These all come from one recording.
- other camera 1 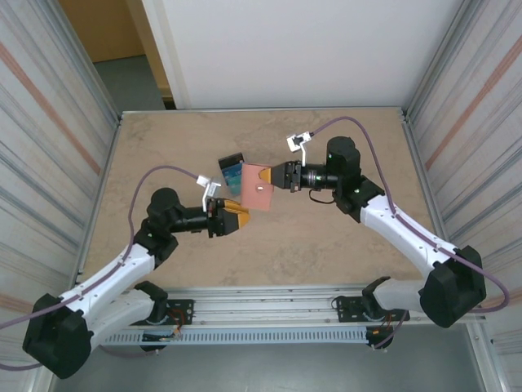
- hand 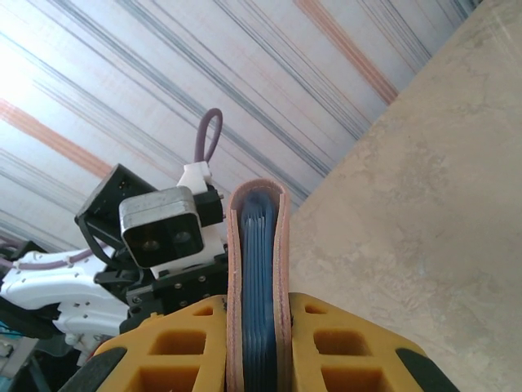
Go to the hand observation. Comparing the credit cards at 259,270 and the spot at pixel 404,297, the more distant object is the spot at pixel 404,297.
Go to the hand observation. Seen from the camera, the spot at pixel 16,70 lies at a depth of 58.1 centimetres.
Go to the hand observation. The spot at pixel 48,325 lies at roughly 44.3 centimetres from the camera.
